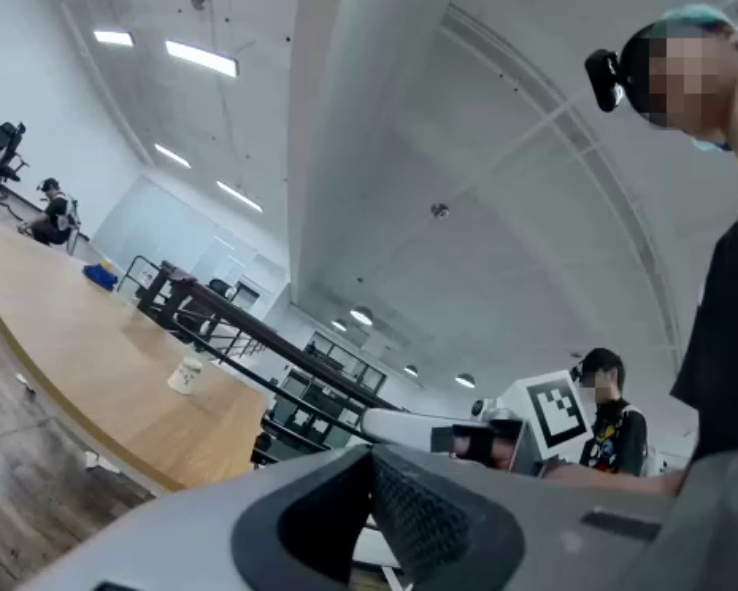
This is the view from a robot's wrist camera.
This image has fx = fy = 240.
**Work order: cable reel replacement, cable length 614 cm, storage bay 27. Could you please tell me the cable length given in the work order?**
614 cm

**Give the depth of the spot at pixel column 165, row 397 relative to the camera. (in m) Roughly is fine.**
0.5 m.

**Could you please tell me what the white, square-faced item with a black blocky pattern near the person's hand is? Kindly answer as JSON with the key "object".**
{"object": "fiducial marker"}

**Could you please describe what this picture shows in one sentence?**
A tilted wide-angle view from a gripper shows a bright indoor workspace with a wooden-topped table, dark metal framework, ceiling lights and several people, at least one of them wearing a head-mounted device.

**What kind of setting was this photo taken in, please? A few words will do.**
A large indoor workspace

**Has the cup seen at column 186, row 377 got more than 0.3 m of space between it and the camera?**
Yes.

